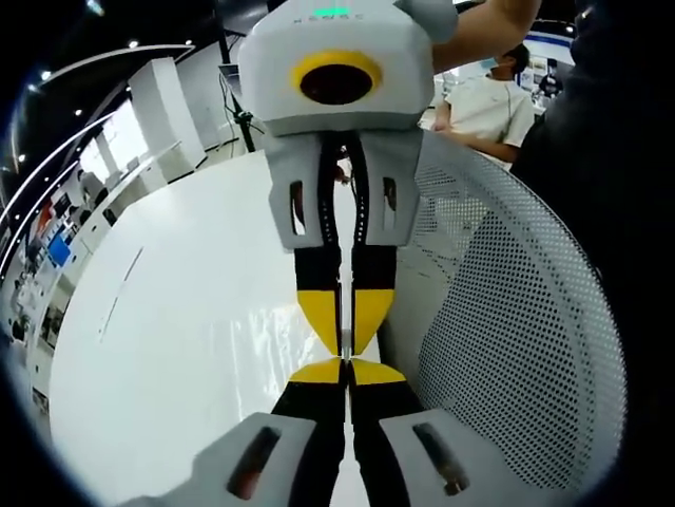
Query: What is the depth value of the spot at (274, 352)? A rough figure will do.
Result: about 9 in
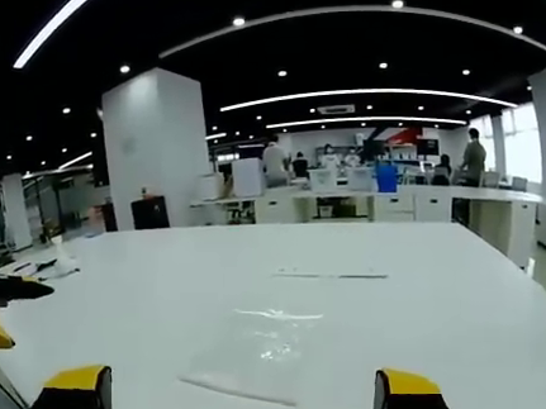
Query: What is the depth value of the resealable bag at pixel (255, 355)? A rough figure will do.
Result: about 14 in
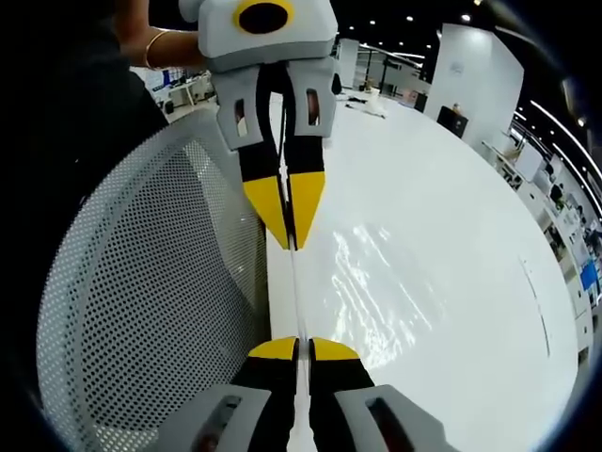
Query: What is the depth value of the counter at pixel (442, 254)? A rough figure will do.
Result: about 10 in
